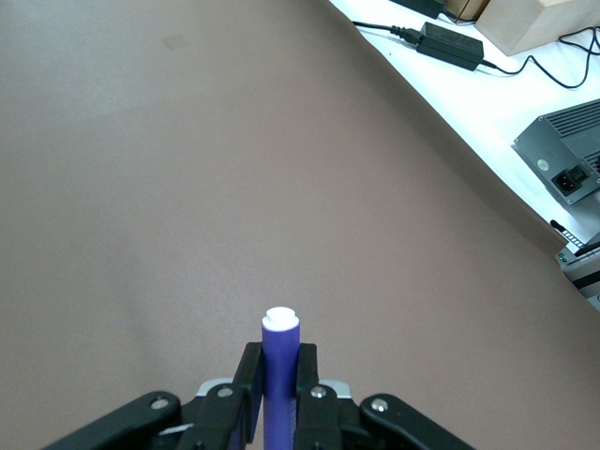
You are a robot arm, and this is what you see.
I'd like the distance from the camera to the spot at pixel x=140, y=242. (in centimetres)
The camera sees the spot at pixel x=140, y=242 at a depth of 32.6 centimeters.
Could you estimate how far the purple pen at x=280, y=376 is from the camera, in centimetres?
The distance between the lens and the purple pen at x=280, y=376 is 14.6 centimeters.
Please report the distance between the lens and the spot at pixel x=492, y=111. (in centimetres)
By my estimate, the spot at pixel x=492, y=111 is 55.6 centimeters from the camera.
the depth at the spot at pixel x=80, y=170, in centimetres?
The depth of the spot at pixel x=80, y=170 is 34.7 centimeters.
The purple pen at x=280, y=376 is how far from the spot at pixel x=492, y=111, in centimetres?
Straight-line distance, the spot at pixel x=492, y=111 to the purple pen at x=280, y=376: 56.3 centimeters.
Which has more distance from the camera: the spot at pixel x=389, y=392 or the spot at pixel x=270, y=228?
Between the spot at pixel x=270, y=228 and the spot at pixel x=389, y=392, the more distant from the lens is the spot at pixel x=270, y=228.
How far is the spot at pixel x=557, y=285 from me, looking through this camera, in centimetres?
From the lens, the spot at pixel x=557, y=285 is about 40.4 centimeters away.
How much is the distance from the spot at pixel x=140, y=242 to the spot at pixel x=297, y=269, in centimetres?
Straight-line distance, the spot at pixel x=140, y=242 to the spot at pixel x=297, y=269: 14.6 centimeters.
